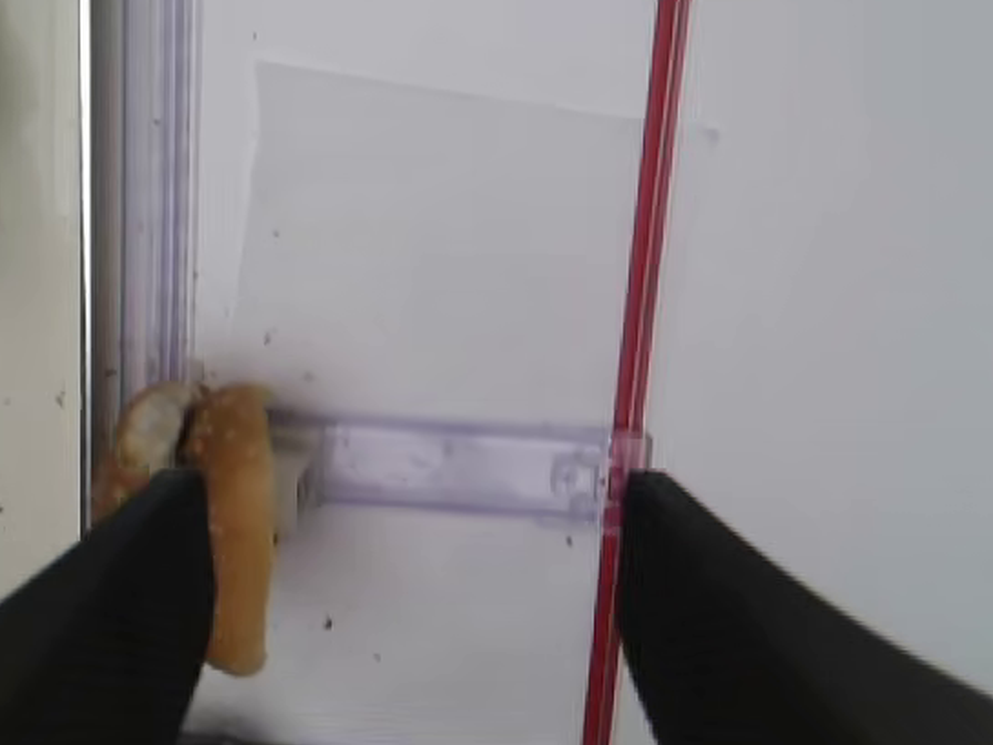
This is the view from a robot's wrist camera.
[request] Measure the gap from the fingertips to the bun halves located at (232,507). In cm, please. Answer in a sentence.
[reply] Measured from the fingertips, the bun halves located at (232,507) is 13.1 centimeters away.
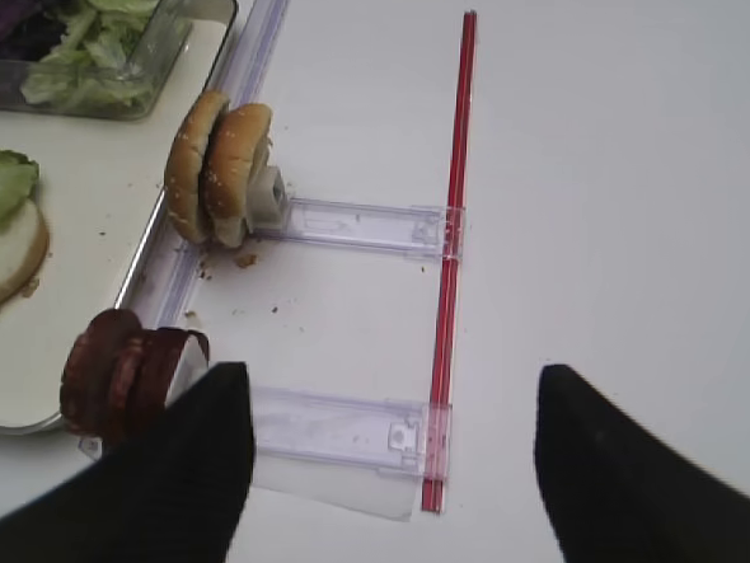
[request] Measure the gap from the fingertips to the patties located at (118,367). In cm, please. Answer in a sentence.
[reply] Measured from the fingertips, the patties located at (118,367) is 21.7 centimeters away.
